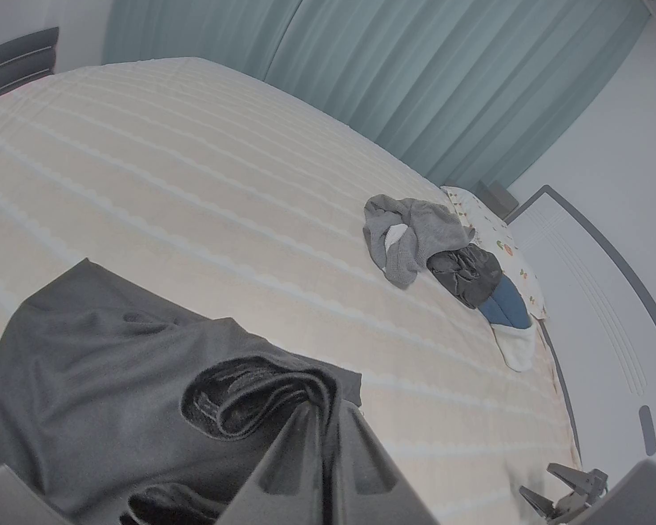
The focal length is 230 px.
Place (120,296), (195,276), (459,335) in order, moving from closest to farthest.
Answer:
(120,296), (195,276), (459,335)

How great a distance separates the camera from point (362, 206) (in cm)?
50.3

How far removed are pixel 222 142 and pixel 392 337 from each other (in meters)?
0.467

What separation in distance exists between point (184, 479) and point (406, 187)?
89.4cm

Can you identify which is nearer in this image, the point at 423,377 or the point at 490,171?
the point at 423,377

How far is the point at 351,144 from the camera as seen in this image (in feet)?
2.730

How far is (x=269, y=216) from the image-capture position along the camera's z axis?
33.1 centimetres

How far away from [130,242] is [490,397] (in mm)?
579

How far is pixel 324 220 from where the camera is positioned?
39.3 cm

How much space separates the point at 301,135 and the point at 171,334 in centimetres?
64.4

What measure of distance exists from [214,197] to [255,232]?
0.272 ft

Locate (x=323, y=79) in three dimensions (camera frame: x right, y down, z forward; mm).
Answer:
(-26, -1057, 1152)

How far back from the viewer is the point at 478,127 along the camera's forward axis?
1.159 metres

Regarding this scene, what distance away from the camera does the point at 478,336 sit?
416 millimetres

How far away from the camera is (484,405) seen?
29.9cm

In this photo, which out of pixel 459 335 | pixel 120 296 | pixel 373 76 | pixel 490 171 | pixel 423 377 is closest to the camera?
pixel 120 296

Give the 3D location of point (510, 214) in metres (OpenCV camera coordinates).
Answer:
(1.085, -0.309, 1.156)

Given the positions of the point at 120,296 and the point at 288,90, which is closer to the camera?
the point at 120,296

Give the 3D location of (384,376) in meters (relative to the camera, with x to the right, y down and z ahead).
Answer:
(0.069, 0.134, 0.251)

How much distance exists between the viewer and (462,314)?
0.434m

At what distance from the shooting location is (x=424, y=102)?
3.711 ft

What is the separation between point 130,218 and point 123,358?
0.562 ft

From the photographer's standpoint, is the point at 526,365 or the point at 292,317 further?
the point at 526,365
